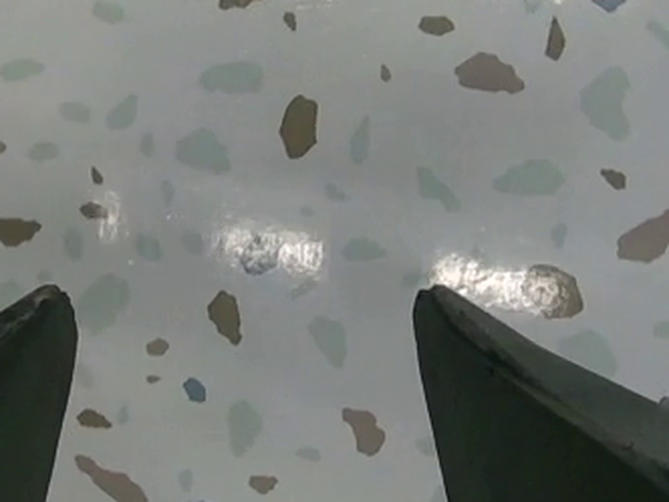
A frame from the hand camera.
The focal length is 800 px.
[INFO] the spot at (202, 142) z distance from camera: 26.2 centimetres
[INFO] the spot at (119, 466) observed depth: 29.7 centimetres
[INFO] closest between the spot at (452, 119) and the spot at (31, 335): the spot at (31, 335)
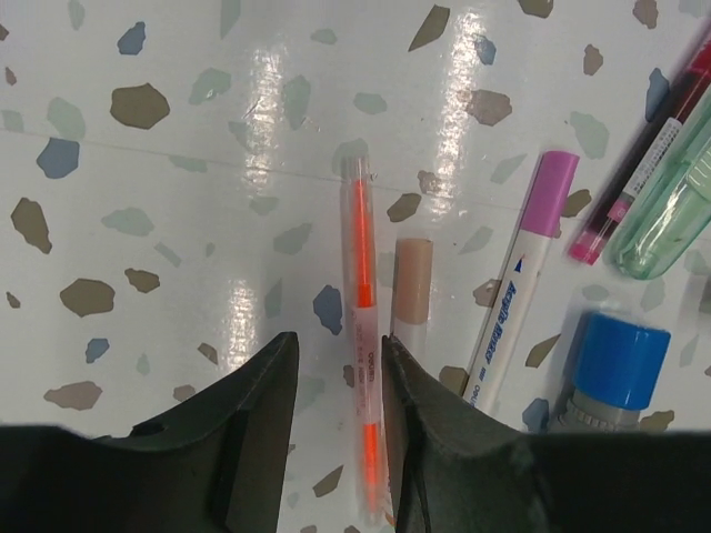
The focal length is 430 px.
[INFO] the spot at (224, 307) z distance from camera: 16.3 centimetres
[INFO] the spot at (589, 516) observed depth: 2.9 centimetres
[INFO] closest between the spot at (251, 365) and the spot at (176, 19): the spot at (251, 365)
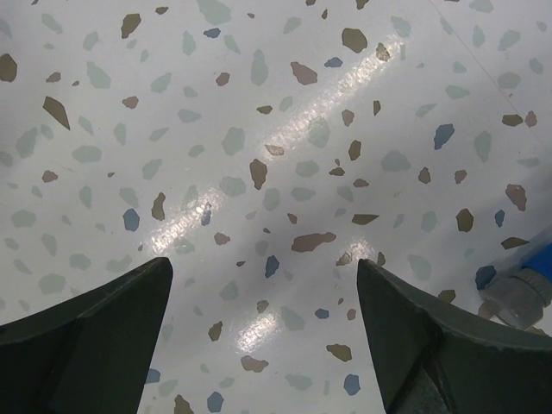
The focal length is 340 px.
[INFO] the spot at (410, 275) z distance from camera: 23.5 centimetres
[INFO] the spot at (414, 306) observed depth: 9.0 centimetres
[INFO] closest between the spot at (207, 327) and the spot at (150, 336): the spot at (150, 336)
